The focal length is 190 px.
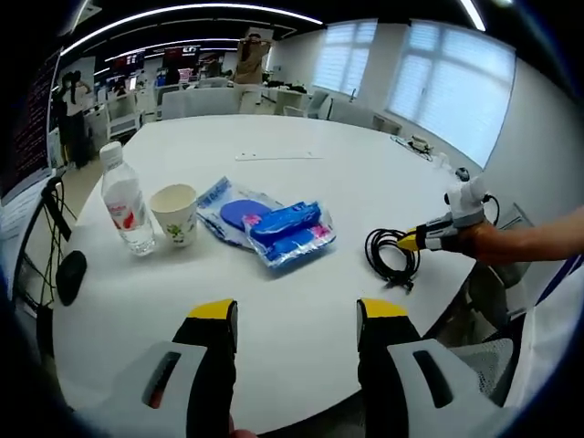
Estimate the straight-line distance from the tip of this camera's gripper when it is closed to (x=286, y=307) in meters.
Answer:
0.129

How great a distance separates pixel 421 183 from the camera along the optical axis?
699mm

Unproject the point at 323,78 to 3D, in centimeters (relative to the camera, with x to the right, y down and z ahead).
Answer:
(55.6, -298.1, 333.4)

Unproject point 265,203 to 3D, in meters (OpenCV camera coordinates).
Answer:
(-0.062, -0.029, 0.368)

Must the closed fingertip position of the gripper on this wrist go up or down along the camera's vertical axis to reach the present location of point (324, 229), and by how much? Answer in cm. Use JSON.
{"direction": "up", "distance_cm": 3.1}

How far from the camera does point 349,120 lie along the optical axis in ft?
5.153

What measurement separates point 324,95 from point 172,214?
9.012ft

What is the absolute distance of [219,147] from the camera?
21.89 inches

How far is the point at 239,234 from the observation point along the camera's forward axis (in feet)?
0.983

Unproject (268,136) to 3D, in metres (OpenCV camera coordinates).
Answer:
(-0.113, -0.320, 0.704)

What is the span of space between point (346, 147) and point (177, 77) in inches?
95.08

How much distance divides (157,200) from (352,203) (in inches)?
15.98

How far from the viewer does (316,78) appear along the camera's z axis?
137.67 inches

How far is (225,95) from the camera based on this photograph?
3.000ft

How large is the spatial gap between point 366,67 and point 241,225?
353.6 centimetres

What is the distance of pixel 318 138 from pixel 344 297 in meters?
0.725

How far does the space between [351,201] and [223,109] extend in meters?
0.955

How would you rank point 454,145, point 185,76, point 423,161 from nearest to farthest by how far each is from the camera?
point 423,161 < point 454,145 < point 185,76

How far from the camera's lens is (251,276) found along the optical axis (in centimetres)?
25.8

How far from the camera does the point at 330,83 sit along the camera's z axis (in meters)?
3.215

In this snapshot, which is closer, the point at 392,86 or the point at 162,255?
the point at 162,255

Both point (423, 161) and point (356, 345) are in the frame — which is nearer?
point (356, 345)

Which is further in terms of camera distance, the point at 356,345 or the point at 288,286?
the point at 288,286

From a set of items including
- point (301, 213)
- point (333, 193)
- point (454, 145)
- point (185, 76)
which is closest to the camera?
point (301, 213)

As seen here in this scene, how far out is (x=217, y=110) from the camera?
93.0 centimetres

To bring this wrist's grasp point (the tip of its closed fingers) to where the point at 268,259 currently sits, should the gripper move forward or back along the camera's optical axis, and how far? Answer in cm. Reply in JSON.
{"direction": "forward", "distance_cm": 13.4}

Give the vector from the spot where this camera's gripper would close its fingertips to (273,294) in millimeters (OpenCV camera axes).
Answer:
(-30, 52, 121)
